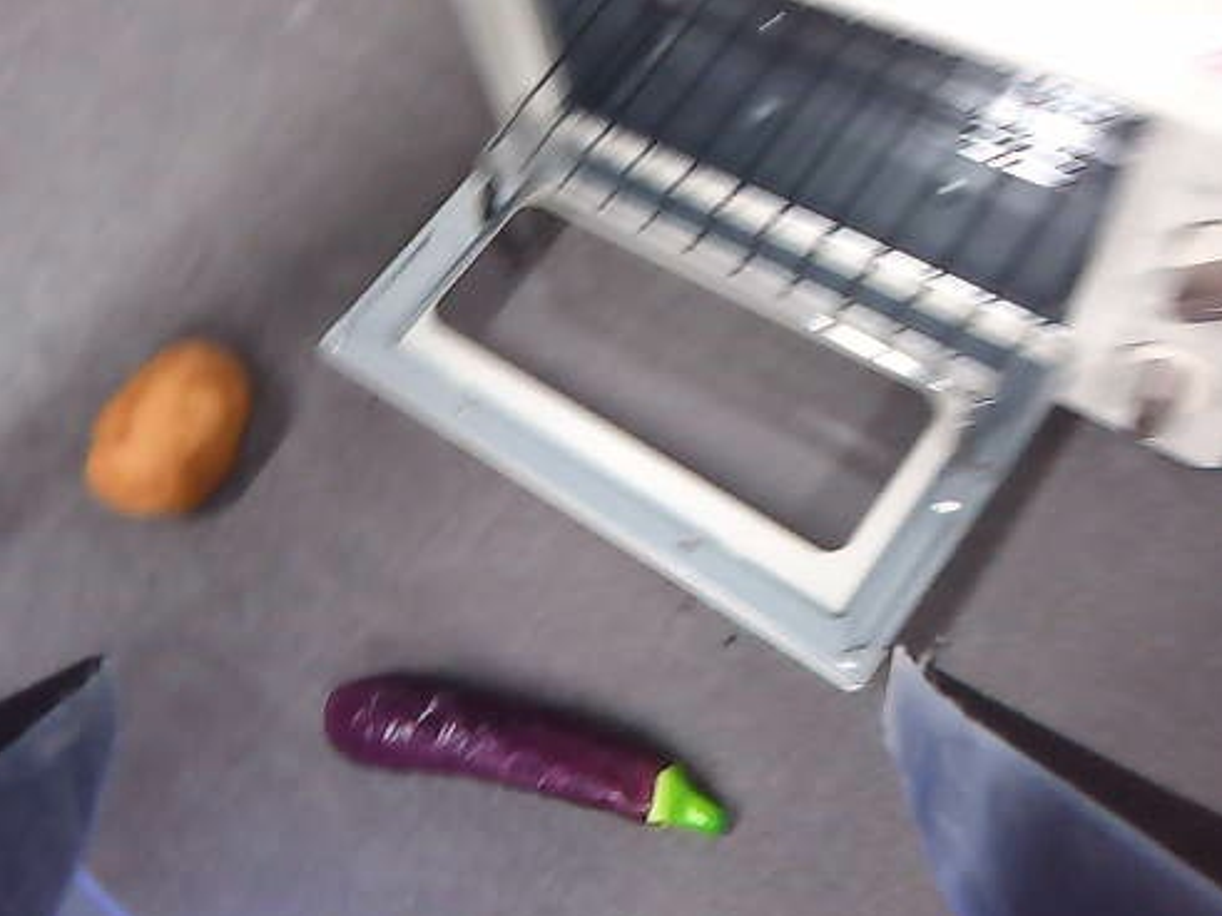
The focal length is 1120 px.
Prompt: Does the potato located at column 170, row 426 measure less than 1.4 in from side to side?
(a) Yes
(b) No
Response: b

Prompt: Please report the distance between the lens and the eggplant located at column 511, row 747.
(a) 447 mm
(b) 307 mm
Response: a

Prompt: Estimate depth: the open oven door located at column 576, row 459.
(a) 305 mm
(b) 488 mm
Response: b

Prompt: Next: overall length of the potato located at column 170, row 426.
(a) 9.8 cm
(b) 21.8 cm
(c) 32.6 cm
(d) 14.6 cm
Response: a

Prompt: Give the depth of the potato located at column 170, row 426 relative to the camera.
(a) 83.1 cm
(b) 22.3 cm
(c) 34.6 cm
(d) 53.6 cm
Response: d

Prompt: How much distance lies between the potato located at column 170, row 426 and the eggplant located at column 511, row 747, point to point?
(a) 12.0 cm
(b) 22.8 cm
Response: b

